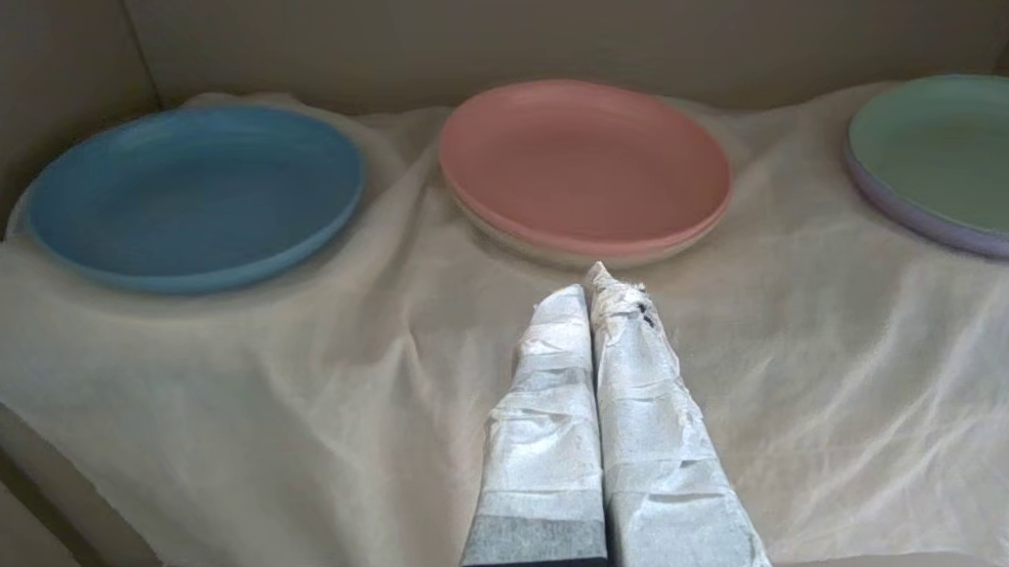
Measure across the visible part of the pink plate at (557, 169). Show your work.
Physical size ≈ 18.5 cm
Endpoints: (439, 149), (729, 199)
Size in the image = √((729 − 439)² + (199 − 149)²) = 294 px
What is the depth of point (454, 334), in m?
0.378
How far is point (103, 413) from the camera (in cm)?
37.5
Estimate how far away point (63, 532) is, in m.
0.488
